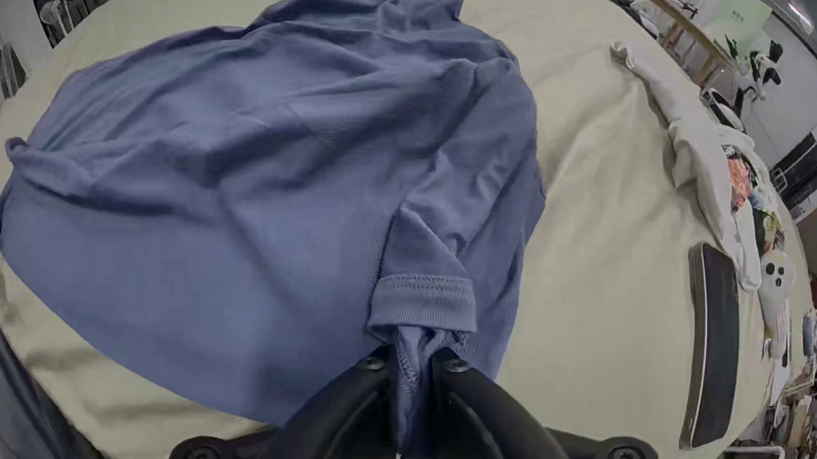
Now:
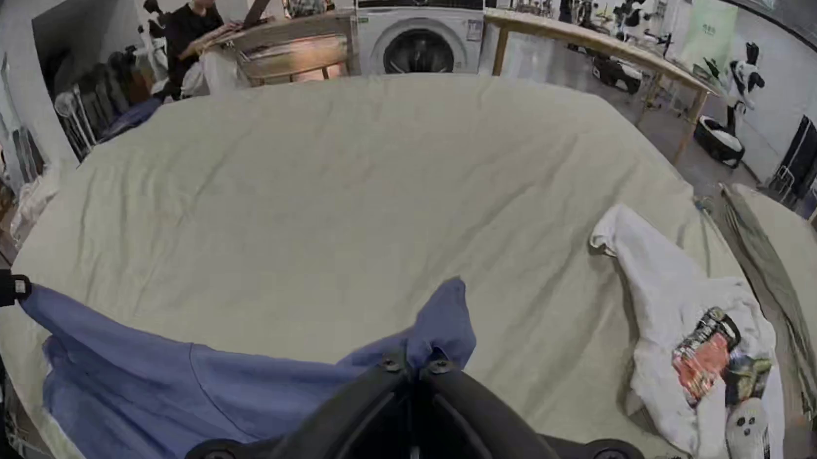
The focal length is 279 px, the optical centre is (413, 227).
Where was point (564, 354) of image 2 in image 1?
[602, 101]
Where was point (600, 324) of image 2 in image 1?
[630, 100]
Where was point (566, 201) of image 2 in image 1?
[585, 27]
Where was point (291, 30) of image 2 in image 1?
out of view
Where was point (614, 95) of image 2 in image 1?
hidden
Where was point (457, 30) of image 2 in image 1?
out of view
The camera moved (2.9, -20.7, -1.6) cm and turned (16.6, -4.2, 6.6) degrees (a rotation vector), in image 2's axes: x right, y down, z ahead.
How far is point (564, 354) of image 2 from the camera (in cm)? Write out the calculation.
Same point in image 1: (602, 101)
Lens distortion: too large to triangulate
Depth by eye ≈ 23.9 cm
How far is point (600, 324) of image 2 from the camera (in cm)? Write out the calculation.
Same point in image 1: (630, 100)
Lens distortion: too large to triangulate
Depth by eye ≈ 25.5 cm
